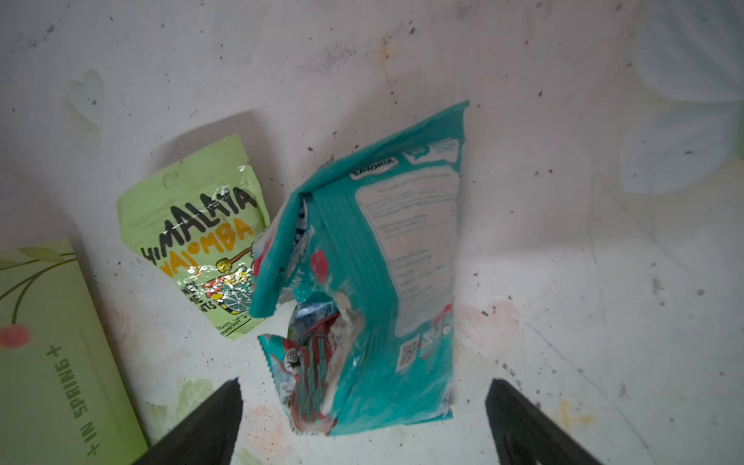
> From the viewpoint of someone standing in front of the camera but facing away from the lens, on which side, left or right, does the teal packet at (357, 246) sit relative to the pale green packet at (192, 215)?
Right
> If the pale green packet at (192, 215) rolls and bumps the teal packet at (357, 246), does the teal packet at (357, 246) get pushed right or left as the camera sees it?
Right
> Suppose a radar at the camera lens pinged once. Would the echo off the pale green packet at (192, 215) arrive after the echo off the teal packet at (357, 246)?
Yes
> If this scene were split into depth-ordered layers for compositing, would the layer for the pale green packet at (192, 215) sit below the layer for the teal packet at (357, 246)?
Yes
